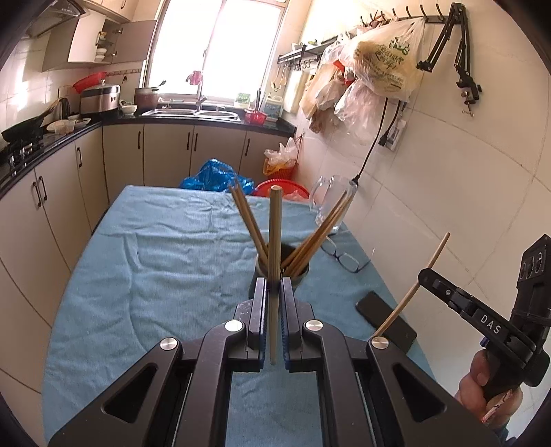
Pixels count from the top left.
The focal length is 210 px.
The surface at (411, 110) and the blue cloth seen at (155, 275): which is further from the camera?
the surface at (411, 110)
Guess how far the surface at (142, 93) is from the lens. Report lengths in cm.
Somewhere near 118.5 centimeters.
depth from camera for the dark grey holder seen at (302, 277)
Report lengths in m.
The dark grey holder seen at (302, 277) sits about 0.310 meters away.
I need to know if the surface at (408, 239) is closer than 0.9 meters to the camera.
yes
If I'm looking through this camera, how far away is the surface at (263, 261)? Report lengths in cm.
Around 30.7 centimeters.
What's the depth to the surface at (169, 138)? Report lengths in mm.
1228 millimeters from the camera.
